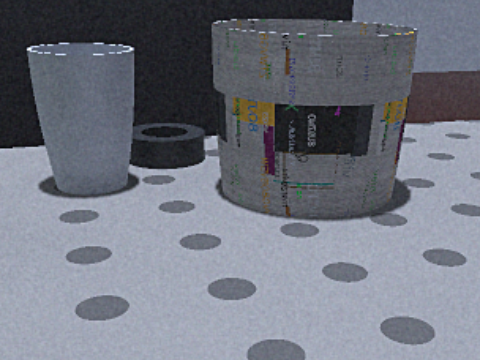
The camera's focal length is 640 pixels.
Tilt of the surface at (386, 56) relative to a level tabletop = 89 degrees
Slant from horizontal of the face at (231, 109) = 87 degrees
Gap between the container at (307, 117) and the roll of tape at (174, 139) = 1.3 in
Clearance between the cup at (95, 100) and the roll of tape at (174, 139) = 0.8 in
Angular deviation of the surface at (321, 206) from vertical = 6 degrees
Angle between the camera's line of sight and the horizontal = 17 degrees
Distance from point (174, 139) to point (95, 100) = 3.2 in
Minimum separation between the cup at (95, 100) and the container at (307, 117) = 1.8 in
